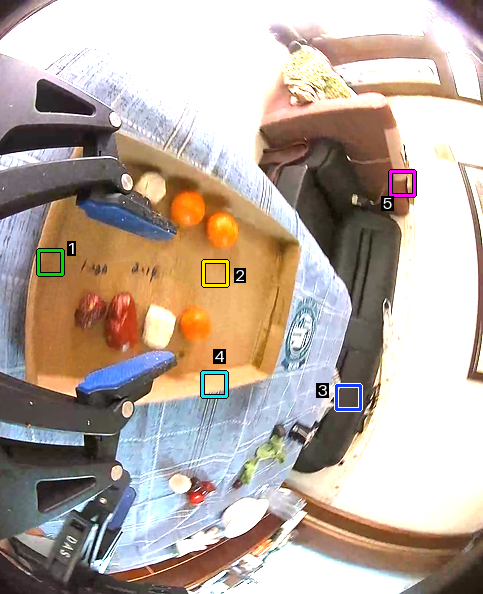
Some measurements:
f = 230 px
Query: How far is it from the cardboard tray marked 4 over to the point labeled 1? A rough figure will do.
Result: 21cm
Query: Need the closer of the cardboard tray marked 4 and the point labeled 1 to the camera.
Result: the point labeled 1
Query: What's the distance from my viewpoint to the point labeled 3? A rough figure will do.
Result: 115cm
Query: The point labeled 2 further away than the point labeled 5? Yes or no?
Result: no
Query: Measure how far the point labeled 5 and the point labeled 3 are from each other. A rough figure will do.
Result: 143cm
